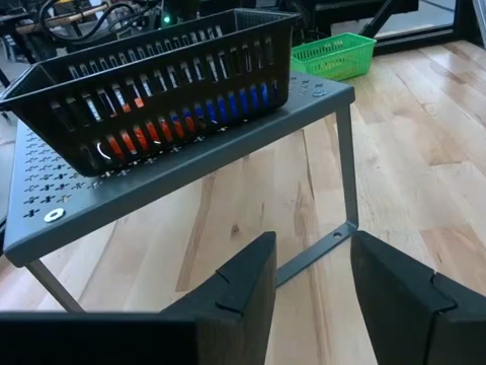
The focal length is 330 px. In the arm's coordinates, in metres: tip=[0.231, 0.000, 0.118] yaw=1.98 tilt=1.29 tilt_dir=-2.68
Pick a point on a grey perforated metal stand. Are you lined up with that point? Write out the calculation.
Grey perforated metal stand: pixel (65, 203)
Spot straight below the gripper: below the picture
Gap right in the picture ≈ -0.125 m
Gap up in the picture ≈ 0.051 m
Picture right, in the arm's axes = (cos(yaw), sin(yaw)) = (cos(1.98), sin(1.98)) = (-0.398, 0.917)
Picture up, in the arm's axes = (-sin(yaw), cos(yaw)) = (-0.917, -0.398)
Move = gap right · picture right + gap up · picture up = -0.125 · (-0.398, 0.917) + 0.051 · (-0.917, -0.398) = (0.003, -0.135) m
New position = tip + move = (0.231, 0.000) + (0.003, -0.135) = (0.234, -0.135) m
Distance to move = √(0.003² + (-0.135)²) = 0.135 m
Lined up (within 0.02 m)? 0.135 ≥ 0.02, so no
